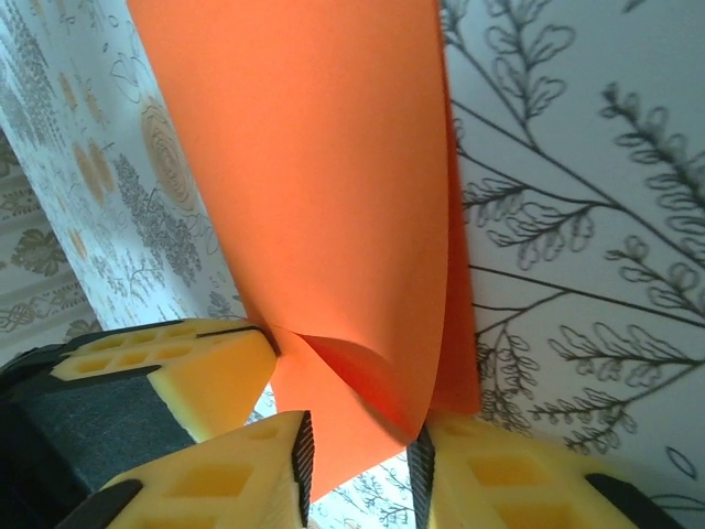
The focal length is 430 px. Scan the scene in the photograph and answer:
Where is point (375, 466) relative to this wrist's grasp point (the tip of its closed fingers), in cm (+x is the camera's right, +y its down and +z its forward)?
(0.5, 2.7, 3.9)

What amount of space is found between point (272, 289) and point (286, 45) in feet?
0.23

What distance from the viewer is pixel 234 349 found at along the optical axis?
0.444 ft

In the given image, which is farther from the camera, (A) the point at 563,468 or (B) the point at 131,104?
(B) the point at 131,104

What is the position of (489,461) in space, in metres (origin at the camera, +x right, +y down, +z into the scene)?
(0.022, 0.033, 0.071)

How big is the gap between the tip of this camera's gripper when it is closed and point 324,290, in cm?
3.4

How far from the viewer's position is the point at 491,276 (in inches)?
2.82

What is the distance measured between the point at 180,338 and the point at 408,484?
0.281ft

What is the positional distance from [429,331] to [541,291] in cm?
2.6

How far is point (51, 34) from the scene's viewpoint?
0.20 metres

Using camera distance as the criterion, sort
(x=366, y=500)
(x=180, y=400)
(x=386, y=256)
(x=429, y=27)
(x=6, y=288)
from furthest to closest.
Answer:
(x=6, y=288) → (x=366, y=500) → (x=180, y=400) → (x=386, y=256) → (x=429, y=27)

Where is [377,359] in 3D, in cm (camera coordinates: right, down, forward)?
(0.5, 2.3, 10.2)

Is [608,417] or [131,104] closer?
[608,417]

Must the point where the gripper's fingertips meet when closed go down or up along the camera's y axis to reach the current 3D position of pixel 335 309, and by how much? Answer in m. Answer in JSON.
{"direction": "up", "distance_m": 0.024}

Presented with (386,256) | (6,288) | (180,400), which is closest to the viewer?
(386,256)

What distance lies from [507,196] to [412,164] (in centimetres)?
1.7

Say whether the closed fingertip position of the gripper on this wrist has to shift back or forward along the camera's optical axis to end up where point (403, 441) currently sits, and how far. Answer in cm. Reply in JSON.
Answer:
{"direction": "forward", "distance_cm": 1.7}

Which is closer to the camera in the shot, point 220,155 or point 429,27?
point 429,27

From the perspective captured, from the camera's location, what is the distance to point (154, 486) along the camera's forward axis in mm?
61

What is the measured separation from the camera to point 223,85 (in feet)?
0.35

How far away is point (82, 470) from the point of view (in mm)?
117

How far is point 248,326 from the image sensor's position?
0.15 m

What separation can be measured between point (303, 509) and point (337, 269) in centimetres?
5.0

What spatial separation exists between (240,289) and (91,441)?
6.1cm

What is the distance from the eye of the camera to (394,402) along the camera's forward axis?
10.4 cm

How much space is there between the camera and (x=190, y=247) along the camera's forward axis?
0.583 feet

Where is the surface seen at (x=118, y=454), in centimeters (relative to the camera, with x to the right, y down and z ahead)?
(-6.6, 5.3, 11.8)
